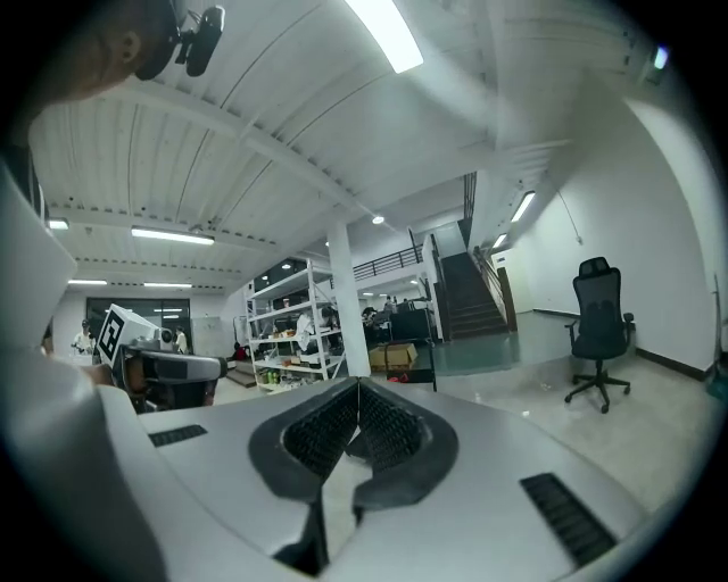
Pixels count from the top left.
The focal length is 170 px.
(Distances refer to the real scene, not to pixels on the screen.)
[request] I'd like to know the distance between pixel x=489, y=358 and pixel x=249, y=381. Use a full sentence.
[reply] Going straight from pixel x=489, y=358 to pixel x=249, y=381 covers 15.2 feet.
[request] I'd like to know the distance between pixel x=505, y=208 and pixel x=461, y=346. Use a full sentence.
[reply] Going straight from pixel x=505, y=208 to pixel x=461, y=346 covers 10.5 feet.
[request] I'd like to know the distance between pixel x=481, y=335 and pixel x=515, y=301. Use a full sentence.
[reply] Going straight from pixel x=481, y=335 to pixel x=515, y=301 covers 8.4 feet.
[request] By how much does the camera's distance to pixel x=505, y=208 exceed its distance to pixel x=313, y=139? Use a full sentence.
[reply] The depth gap between pixel x=313, y=139 and the farther pixel x=505, y=208 is 5.2 feet.
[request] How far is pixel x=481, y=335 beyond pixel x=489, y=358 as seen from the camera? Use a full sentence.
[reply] In this image, pixel x=481, y=335 is behind pixel x=489, y=358 by roughly 3.9 feet.
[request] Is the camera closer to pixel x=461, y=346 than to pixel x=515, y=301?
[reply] Yes.
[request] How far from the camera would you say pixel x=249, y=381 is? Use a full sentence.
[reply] From the look of it, pixel x=249, y=381 is 11.0 feet from the camera.
